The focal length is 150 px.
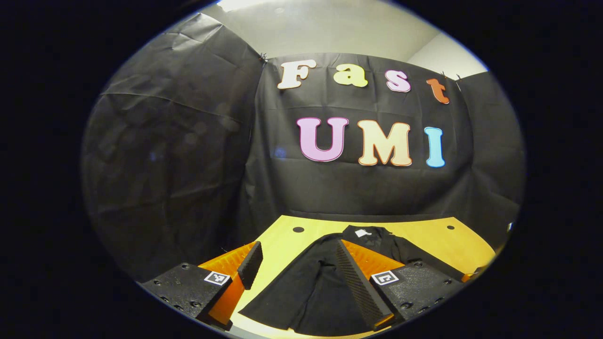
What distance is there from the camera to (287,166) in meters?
0.910

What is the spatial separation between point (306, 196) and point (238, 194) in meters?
0.408

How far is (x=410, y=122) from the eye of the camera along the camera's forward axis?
0.698 meters

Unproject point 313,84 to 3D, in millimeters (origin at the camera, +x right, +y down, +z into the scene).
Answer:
(83, -665, 850)

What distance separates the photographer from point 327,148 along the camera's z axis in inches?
33.33

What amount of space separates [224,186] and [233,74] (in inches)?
29.12

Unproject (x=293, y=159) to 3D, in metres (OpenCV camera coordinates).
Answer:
(-0.045, -0.081, 0.898)

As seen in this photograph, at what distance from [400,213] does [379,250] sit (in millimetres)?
497

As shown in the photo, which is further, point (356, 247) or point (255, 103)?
point (255, 103)

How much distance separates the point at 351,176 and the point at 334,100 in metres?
0.537

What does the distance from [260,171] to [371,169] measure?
2.253ft

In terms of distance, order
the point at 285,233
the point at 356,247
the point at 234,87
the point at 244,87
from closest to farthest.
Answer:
the point at 356,247 → the point at 285,233 → the point at 234,87 → the point at 244,87

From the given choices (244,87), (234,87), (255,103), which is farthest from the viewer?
(255,103)

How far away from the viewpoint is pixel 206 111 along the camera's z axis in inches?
20.25

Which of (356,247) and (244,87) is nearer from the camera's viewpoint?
(356,247)

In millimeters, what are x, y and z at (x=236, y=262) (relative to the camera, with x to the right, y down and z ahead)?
(-51, 82, 89)

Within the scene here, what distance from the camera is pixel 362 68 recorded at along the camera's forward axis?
74.3 cm

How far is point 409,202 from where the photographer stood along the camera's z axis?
728 millimetres

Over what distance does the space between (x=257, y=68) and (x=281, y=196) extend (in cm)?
114.1

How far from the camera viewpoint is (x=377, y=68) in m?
0.717

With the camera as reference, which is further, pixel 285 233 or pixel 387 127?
pixel 387 127

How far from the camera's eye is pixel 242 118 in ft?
2.730

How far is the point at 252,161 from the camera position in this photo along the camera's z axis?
0.935 meters
